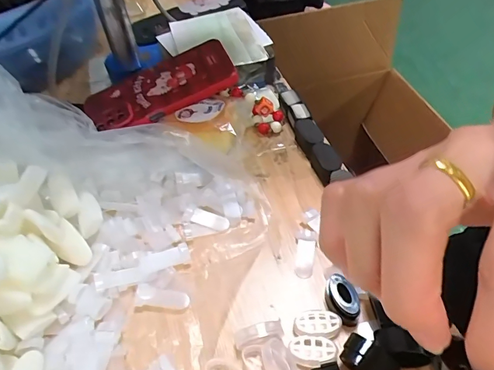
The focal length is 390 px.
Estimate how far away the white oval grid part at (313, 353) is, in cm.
25.6
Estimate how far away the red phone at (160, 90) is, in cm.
40.8
